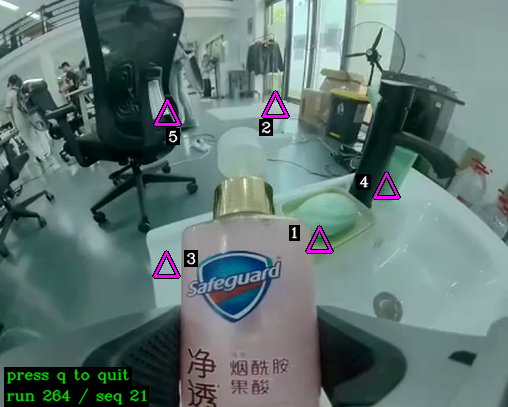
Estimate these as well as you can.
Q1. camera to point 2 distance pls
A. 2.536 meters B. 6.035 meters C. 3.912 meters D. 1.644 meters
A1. C

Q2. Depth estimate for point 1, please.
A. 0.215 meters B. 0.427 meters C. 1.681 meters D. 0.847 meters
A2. A

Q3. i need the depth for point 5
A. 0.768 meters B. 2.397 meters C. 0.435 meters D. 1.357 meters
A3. A

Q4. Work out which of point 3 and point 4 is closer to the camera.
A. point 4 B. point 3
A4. B

